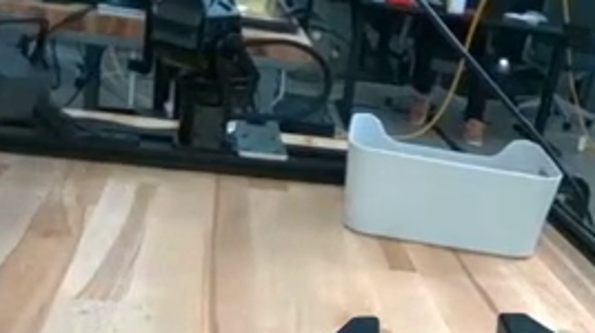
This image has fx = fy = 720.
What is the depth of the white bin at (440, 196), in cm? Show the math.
Actual size ≈ 18.1 cm
Opposite edges: (347, 170), (548, 204)
Size in pixels = sqrt((548 - 347)^2 + (204 - 170)^2) = 204 px
Distance = focal length * actual size / size in pixels = 720 * 18.1 / 204 = 63.9 cm
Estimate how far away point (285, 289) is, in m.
0.528
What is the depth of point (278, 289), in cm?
52.6
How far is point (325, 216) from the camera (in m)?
0.684
